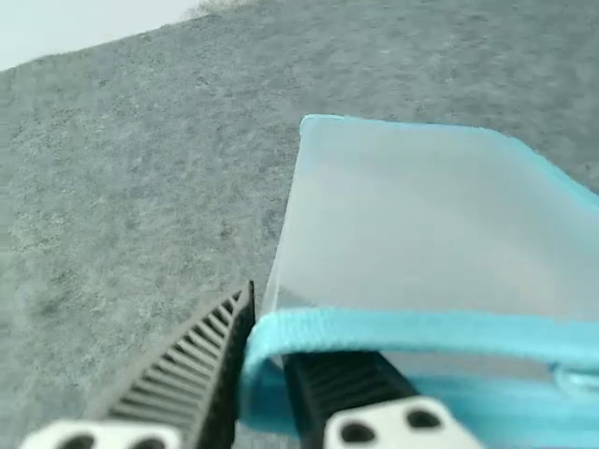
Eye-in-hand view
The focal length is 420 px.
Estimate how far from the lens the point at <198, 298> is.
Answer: 21.9 cm
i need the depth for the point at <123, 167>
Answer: 26.1 cm
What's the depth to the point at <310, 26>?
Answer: 29.0 cm
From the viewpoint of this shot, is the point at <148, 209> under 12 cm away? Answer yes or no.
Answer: no
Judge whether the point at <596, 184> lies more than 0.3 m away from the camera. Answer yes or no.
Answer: no
